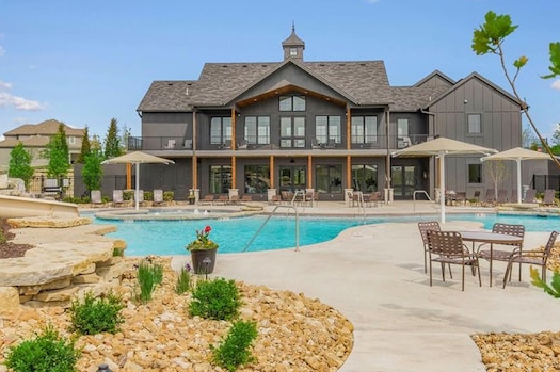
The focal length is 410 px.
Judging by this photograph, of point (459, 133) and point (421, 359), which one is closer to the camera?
point (421, 359)

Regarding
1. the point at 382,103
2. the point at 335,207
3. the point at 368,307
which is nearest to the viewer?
the point at 368,307

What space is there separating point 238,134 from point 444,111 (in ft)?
43.7

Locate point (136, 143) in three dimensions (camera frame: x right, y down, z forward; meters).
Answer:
(-9.24, -2.77, 26.69)

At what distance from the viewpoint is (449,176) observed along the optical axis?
2552cm

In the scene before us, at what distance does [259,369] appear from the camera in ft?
11.2

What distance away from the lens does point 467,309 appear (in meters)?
5.11

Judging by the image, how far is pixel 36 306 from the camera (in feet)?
14.2

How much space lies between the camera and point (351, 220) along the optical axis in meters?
17.2

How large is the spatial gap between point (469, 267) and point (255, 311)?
15.9 ft

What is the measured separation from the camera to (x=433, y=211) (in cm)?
1852

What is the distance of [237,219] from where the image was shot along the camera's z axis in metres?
18.2

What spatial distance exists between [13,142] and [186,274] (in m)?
68.2

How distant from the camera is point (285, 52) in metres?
30.4

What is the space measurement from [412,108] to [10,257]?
1008 inches

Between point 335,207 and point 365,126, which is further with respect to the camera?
point 365,126

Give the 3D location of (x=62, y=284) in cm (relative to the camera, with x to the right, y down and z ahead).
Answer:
(-236, 106, 459)

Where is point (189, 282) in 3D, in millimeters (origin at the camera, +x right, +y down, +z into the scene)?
(-1166, 1249, 5402)

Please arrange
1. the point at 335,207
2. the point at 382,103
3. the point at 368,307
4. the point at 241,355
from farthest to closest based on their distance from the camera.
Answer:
the point at 382,103 → the point at 335,207 → the point at 368,307 → the point at 241,355

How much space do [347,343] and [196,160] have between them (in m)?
23.4

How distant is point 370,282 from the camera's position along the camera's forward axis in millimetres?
6386

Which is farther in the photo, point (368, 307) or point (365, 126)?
point (365, 126)

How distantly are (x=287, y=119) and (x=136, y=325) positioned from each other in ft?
77.0
